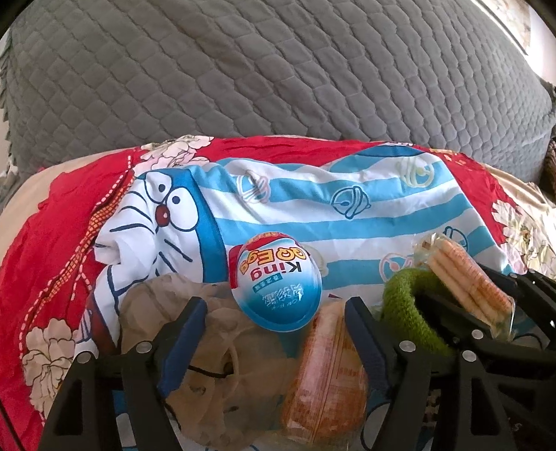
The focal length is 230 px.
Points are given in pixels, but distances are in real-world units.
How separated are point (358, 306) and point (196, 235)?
0.130m

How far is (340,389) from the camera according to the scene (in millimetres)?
86

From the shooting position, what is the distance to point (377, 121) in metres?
0.404

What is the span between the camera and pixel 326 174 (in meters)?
0.194

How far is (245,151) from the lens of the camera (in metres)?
0.296

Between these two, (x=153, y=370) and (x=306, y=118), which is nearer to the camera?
(x=153, y=370)

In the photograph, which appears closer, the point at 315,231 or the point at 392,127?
the point at 315,231

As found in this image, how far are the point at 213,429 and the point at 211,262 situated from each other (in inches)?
4.87

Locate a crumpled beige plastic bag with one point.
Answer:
[211, 360]

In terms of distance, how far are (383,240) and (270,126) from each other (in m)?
0.296

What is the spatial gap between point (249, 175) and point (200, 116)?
0.820ft

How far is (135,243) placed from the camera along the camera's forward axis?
0.417ft

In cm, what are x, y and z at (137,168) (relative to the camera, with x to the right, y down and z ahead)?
(-17.6, -7.4, 24.5)

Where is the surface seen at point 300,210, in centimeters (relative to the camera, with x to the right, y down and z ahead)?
(2.0, -1.3, 19.9)

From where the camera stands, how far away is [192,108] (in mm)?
342

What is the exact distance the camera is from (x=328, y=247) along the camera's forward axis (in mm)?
186

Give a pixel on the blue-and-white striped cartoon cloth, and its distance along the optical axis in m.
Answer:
[318, 223], 0.200 m

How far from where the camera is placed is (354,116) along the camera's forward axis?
0.395 m

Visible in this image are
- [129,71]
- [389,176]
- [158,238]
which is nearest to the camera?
[158,238]
